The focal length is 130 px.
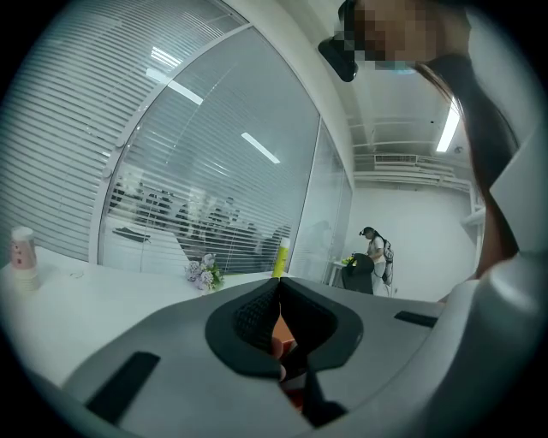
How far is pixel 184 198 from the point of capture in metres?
0.413

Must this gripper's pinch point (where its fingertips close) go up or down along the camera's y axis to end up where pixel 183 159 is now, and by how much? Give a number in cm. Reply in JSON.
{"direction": "up", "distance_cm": 26.1}

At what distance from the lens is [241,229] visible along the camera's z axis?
62.7 centimetres

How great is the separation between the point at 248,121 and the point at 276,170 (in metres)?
0.315

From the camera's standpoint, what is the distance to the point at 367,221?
2.573m

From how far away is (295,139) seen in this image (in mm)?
855

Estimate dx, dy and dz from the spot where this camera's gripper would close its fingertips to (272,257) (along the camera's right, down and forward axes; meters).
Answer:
(-0.024, 0.211, 0.724)

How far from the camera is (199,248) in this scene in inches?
18.77

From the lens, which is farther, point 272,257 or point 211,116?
point 272,257

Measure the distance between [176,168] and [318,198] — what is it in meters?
1.176

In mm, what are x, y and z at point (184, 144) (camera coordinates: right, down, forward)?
(-327, -265, 374)

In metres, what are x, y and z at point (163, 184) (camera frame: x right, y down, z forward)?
(-0.374, -0.111, 0.350)

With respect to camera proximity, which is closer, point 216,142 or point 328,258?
point 216,142

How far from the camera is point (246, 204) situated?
629mm

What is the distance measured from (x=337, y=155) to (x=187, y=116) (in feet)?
6.038

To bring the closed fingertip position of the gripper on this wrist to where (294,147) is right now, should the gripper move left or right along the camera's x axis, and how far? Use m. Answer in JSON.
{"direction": "right", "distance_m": 0.134}

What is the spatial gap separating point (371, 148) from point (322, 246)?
8.337 feet

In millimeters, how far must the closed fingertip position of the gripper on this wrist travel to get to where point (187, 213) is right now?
466

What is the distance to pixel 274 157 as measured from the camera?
72.5 centimetres

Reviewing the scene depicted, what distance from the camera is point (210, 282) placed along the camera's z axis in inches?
15.01

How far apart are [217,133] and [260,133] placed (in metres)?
0.253

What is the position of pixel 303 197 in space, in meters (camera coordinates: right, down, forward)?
(0.228, -0.162, 1.018)

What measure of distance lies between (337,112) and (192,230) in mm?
2331

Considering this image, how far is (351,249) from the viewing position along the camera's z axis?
260.2 centimetres

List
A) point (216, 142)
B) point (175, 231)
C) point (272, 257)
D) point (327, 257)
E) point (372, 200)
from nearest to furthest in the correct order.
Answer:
point (175, 231), point (216, 142), point (272, 257), point (327, 257), point (372, 200)

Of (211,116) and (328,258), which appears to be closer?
(211,116)

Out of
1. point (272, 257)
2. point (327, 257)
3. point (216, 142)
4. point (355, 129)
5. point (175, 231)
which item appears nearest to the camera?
point (175, 231)
